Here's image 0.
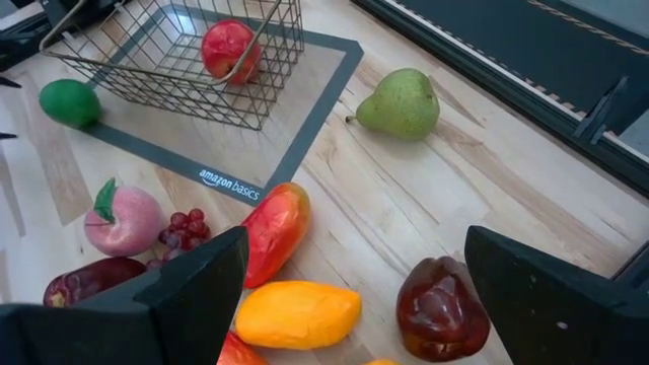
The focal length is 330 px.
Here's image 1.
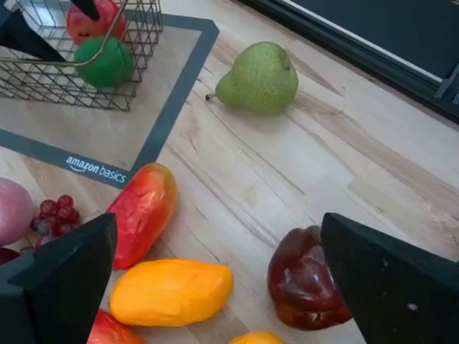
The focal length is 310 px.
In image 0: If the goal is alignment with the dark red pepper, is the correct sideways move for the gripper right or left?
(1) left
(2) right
1

